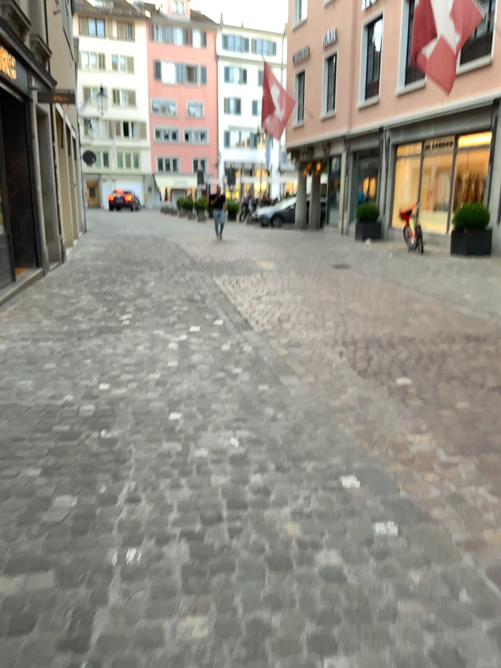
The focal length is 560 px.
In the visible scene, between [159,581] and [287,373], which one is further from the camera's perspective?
[287,373]

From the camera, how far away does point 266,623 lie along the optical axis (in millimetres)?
1729

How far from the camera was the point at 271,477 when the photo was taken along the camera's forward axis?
267cm

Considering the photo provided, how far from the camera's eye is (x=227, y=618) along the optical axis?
175 cm

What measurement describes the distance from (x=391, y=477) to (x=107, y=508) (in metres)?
1.33

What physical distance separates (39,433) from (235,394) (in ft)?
4.21

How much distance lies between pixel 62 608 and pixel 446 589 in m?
1.28

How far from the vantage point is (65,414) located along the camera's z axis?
3.35 m

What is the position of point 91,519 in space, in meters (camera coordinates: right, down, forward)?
(-0.64, 0.78, 2.27)

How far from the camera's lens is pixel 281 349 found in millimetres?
4891

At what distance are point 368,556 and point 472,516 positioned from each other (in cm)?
55

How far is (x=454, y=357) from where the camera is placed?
15.0 feet

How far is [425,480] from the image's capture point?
8.69 feet

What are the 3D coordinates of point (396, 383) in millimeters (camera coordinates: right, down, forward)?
(1060, 410, 4020)

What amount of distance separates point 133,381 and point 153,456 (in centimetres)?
122

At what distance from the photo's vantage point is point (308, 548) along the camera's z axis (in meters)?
2.13

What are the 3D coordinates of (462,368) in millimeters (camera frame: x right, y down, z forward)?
(1635, 318, 4297)

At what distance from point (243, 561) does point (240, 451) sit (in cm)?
93

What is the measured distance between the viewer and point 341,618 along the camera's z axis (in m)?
1.76
